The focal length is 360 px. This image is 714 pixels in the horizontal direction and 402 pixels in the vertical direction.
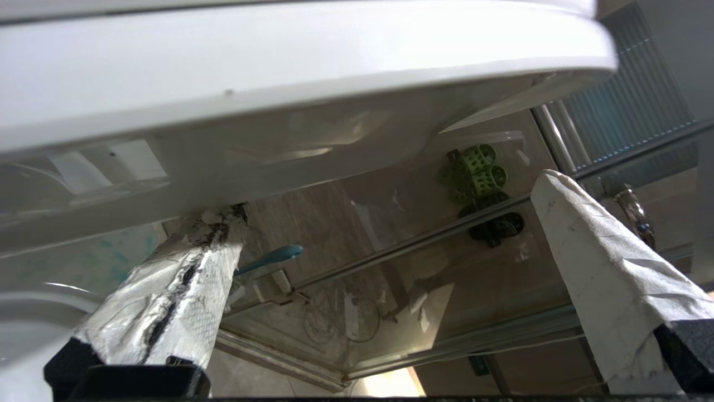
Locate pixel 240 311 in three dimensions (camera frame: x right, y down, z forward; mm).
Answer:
(-265, 243, 830)

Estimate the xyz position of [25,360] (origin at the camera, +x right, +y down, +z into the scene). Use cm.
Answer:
(-38.6, 18.1, 42.5)

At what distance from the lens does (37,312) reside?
15.62 inches

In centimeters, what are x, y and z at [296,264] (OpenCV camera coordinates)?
(-12.7, 12.5, 76.6)

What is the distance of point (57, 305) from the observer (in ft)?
1.291

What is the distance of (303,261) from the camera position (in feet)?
2.500

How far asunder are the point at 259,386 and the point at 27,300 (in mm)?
682

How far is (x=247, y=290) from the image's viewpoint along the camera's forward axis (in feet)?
2.638

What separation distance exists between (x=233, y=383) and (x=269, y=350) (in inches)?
4.74

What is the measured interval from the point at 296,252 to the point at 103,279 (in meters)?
0.330

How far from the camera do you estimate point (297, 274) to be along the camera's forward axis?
77.4 cm

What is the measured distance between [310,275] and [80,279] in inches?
16.86

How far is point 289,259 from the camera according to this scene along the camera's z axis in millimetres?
763

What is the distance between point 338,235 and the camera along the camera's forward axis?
732mm

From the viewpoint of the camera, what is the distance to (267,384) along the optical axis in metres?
0.951

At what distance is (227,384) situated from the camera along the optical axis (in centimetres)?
87.5

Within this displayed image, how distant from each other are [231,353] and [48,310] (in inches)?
21.60
